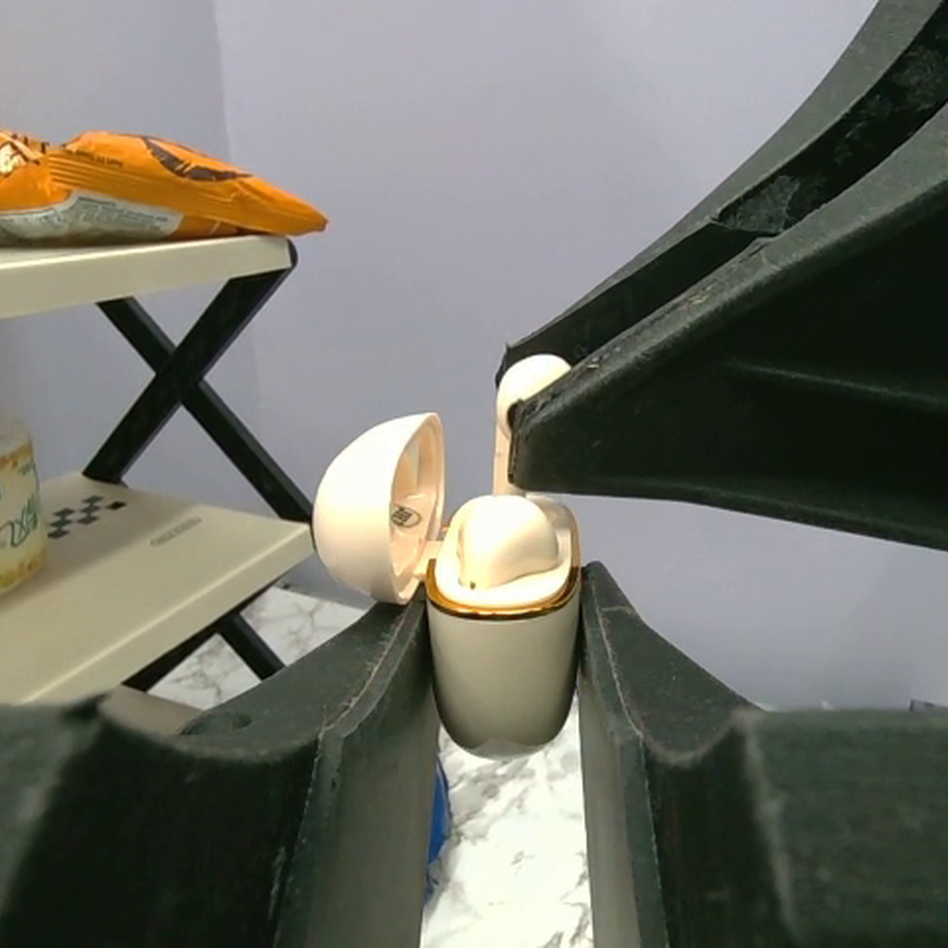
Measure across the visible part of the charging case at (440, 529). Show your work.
True size ≈ 5.0 cm
Opposite edges: (369, 432), (569, 704)
Apparent size = √((569 - 369)² + (704 - 432)²) = 338 px
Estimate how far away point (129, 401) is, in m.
0.74
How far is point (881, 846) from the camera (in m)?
0.03
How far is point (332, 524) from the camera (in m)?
0.10
